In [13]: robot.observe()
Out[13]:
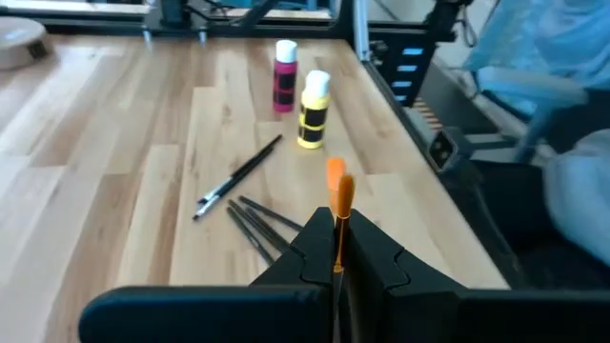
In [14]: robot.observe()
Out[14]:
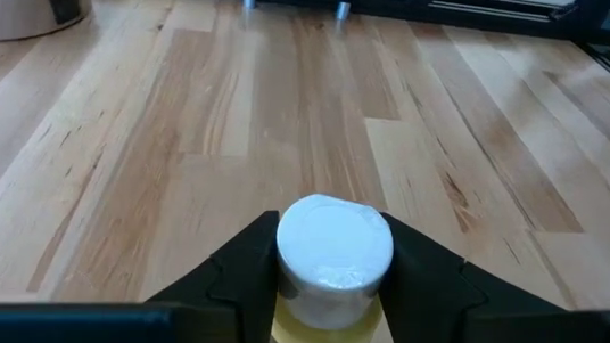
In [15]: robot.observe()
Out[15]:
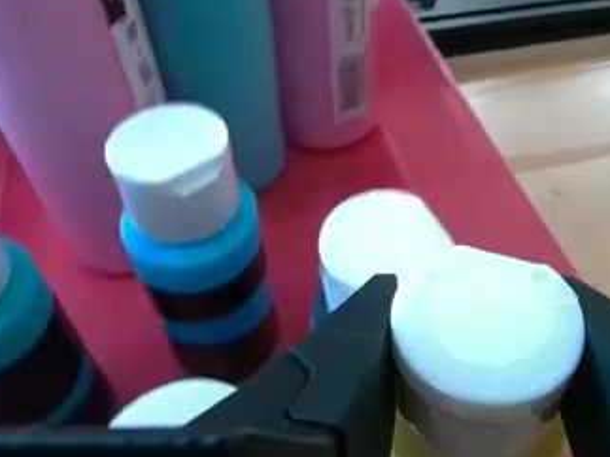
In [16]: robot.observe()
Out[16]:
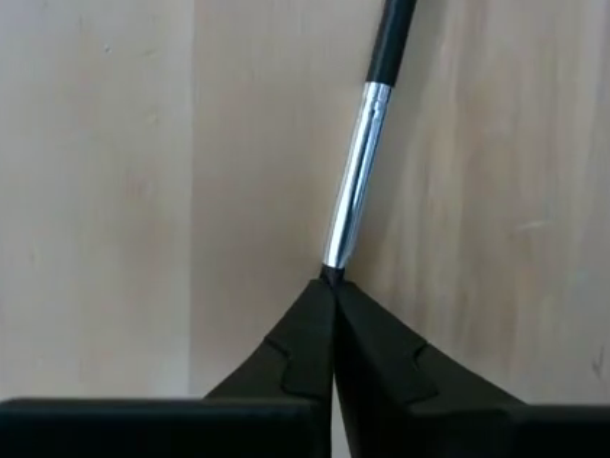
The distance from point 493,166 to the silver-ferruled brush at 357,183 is 2.9 centimetres.
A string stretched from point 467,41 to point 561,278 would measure 5.4 centimetres.
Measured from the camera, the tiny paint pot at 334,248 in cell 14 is 8.4 centimetres away.
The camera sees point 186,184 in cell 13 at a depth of 35.0 centimetres.
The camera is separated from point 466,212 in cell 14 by 23.7 centimetres.
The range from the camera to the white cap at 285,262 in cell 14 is 8.1 centimetres.
